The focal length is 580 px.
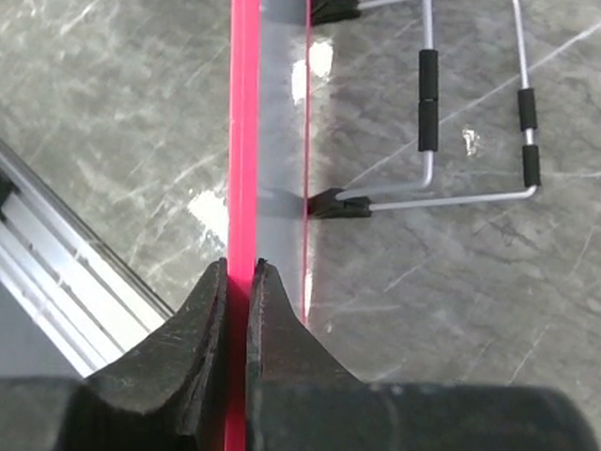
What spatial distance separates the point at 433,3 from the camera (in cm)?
40.9

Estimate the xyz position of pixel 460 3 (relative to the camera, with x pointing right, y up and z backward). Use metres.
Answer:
(0.112, 0.156, -0.402)

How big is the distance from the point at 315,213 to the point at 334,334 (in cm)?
8.8

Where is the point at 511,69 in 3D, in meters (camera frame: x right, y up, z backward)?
(0.140, 0.105, -0.387)

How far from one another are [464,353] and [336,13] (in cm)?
25.7

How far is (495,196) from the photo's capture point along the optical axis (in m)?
0.383

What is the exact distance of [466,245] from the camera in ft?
1.274

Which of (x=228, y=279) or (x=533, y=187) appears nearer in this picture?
(x=228, y=279)

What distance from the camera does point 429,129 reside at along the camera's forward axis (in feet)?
1.266

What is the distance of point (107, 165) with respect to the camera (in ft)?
1.622

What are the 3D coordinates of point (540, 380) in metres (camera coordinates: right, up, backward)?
(0.148, -0.096, -0.368)

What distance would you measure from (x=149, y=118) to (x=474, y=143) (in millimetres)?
266

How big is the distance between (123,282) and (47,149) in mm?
154

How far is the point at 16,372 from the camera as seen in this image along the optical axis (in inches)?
19.95

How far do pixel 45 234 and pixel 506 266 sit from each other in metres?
0.388

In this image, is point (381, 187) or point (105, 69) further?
point (105, 69)

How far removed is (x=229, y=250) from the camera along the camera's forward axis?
0.130 m

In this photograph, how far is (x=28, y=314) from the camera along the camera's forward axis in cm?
50.8

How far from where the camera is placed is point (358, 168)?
1.369 ft

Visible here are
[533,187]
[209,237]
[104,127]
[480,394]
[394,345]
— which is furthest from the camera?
[104,127]

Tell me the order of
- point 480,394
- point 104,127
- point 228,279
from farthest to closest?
point 104,127
point 228,279
point 480,394

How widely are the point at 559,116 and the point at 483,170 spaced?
57mm

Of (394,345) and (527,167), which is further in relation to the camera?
(394,345)
